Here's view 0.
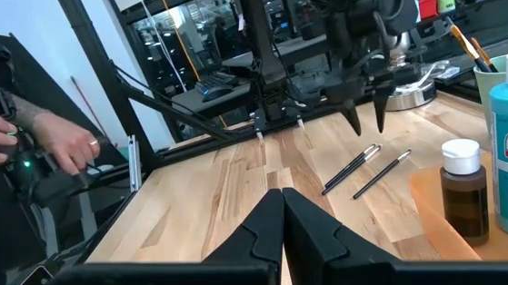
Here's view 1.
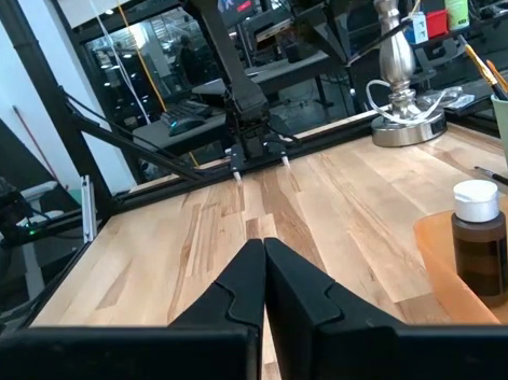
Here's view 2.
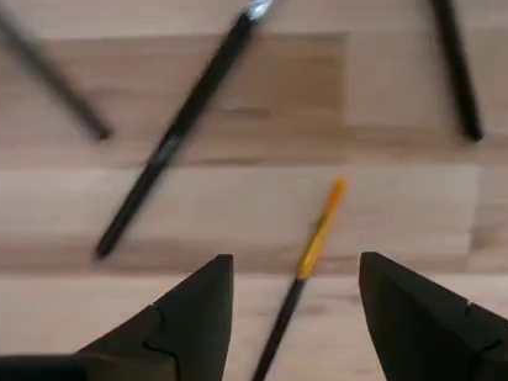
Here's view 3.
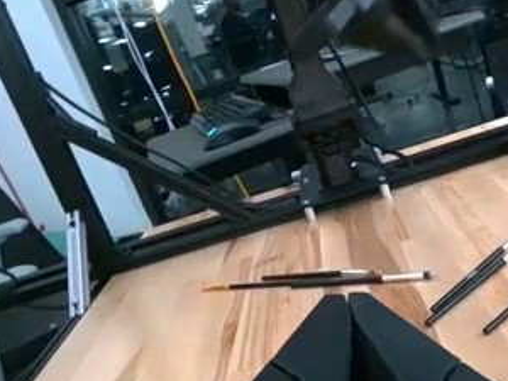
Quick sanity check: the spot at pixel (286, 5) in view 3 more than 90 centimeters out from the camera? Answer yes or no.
No
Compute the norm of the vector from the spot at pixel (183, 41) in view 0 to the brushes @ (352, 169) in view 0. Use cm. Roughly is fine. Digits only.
349
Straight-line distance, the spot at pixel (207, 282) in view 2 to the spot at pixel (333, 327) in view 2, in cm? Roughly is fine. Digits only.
9
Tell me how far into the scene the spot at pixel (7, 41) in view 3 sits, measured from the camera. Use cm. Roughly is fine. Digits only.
72
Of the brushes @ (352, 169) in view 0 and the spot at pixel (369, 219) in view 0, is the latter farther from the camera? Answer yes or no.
No
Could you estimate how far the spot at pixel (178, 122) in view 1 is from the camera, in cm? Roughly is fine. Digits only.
118
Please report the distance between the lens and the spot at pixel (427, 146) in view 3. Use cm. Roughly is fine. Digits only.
83
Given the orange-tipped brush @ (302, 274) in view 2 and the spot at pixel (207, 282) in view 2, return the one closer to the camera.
spot at pixel (207, 282) in view 2
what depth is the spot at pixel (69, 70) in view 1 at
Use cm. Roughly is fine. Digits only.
305
